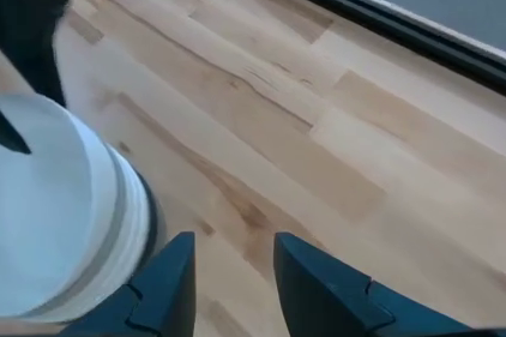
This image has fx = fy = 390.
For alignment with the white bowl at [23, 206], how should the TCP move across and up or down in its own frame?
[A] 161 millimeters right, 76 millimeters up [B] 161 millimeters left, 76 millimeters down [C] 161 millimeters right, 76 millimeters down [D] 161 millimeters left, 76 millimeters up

[B] 161 millimeters left, 76 millimeters down

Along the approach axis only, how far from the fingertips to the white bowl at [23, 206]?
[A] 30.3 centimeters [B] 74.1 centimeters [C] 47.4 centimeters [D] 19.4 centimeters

[D] 19.4 centimeters

